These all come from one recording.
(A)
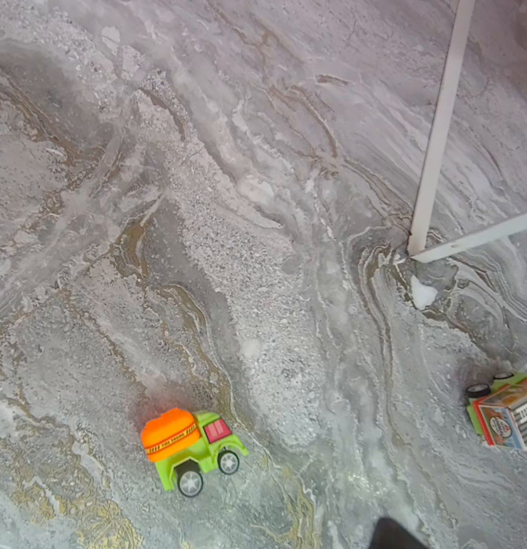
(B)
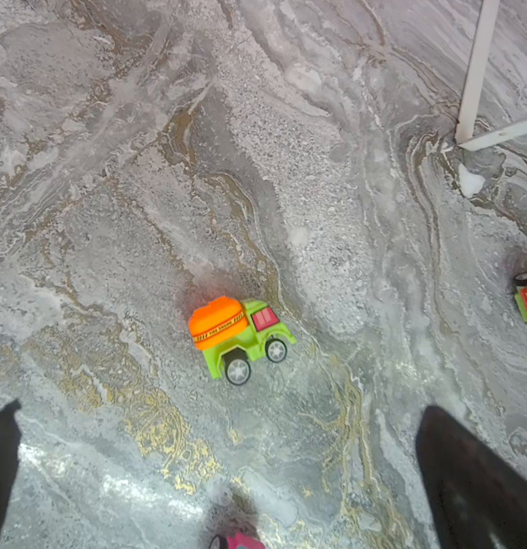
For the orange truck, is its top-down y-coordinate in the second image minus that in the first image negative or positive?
negative
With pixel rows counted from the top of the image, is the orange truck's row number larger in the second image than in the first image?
no
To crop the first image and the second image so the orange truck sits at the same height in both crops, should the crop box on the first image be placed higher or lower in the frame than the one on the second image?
lower
